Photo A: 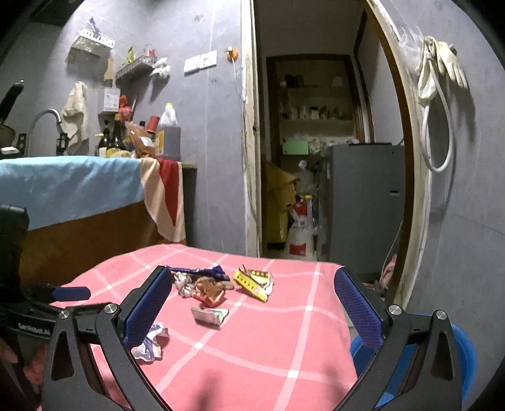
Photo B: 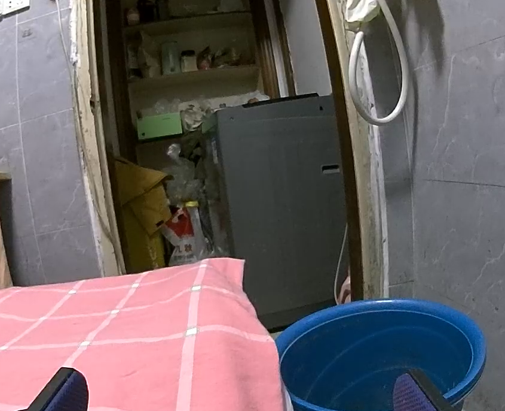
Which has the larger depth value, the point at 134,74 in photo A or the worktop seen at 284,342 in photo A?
The point at 134,74 in photo A
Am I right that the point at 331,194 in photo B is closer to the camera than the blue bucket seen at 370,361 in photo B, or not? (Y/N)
N
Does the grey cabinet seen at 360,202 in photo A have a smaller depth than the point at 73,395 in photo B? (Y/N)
N
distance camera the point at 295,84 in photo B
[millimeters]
~1974mm
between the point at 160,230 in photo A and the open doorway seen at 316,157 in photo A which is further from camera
The open doorway seen at 316,157 in photo A
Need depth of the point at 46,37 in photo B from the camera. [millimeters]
~792mm
